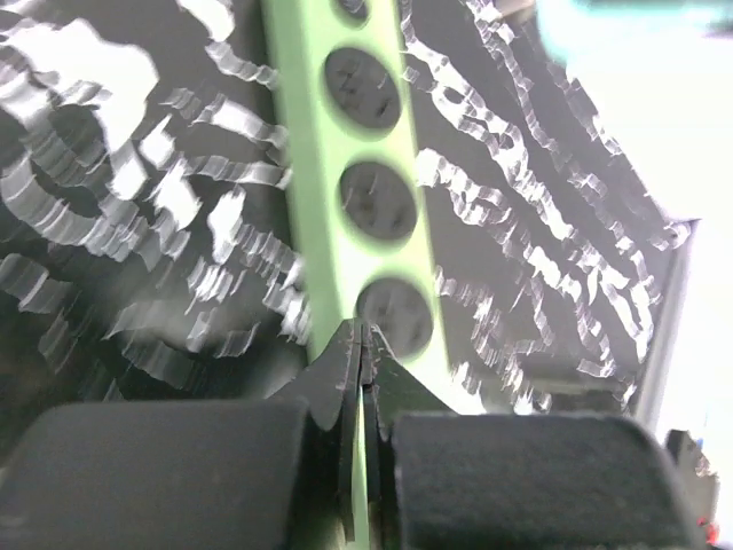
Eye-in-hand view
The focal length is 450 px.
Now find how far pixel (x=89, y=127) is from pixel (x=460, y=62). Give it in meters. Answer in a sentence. Pixel (x=460, y=62) and pixel (x=89, y=127) sit about 0.194 m from each other.
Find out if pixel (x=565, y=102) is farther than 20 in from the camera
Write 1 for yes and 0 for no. 0
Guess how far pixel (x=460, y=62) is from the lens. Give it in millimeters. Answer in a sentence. The depth of pixel (x=460, y=62) is 253 mm.
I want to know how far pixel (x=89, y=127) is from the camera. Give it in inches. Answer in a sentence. The z-distance from the camera to pixel (x=89, y=127) is 5.7 in.
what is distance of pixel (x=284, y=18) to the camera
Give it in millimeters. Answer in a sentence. In camera coordinates, pixel (x=284, y=18) has a depth of 168 mm.
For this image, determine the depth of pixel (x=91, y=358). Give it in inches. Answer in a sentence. Along the camera's viewing axis, pixel (x=91, y=358) is 5.4 in out.
